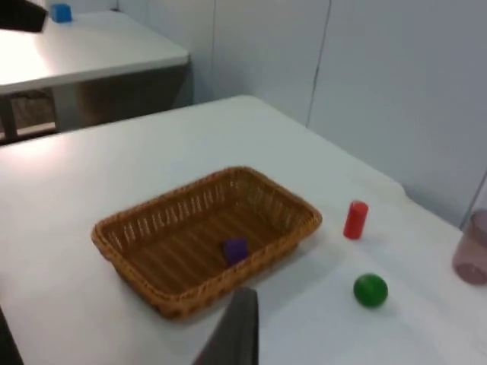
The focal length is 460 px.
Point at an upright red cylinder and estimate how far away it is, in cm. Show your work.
Location: (354, 220)
Edges: (346, 217), (364, 222)
Span in pixels = √((364 - 346)² + (222 - 217)²) = 19 px
Physical span ≈ 2.9 cm
Distance from the camera = focal length × physical span / span in pixels = 460 × 2.9 / 19 = 70.2 cm
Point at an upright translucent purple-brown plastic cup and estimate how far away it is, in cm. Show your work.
Location: (473, 251)
Edges: (469, 220), (469, 283)
Span in pixels = 283 - 220 = 63 px
Physical span ≈ 9.5 cm
Distance from the camera = focal length × physical span / span in pixels = 460 × 9.5 / 63 = 69.4 cm
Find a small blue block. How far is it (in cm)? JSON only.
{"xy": [61, 11], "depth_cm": 159.1}
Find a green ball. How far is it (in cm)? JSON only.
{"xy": [370, 290], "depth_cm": 61.0}
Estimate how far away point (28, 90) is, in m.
1.171
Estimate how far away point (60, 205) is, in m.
0.753
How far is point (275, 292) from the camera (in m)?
0.635
